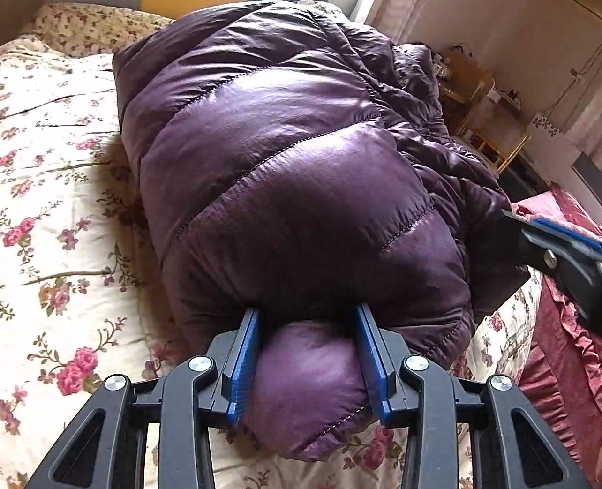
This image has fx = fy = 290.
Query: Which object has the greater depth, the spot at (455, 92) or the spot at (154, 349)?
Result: spot at (455, 92)
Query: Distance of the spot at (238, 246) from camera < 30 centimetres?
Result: Yep.
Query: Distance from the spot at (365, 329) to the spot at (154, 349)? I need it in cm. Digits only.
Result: 11.7
